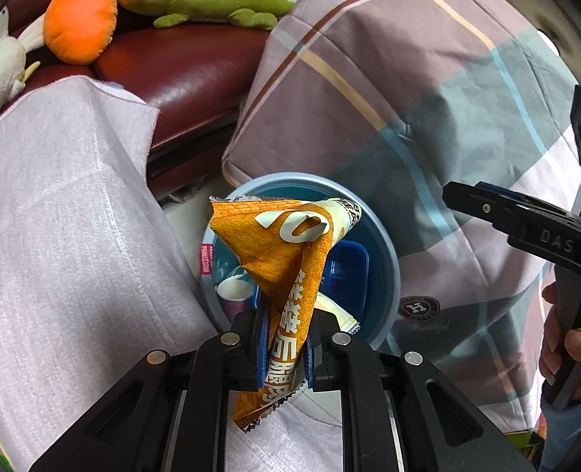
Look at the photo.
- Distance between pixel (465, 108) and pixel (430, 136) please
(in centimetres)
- ~6.0 cm.
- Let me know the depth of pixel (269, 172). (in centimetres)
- ~33.2 cm.
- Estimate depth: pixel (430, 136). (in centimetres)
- ~21.0 cm.
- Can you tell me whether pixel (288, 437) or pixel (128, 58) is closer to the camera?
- Pixel (288, 437).
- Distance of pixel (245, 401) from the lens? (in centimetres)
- ~8.5 cm.
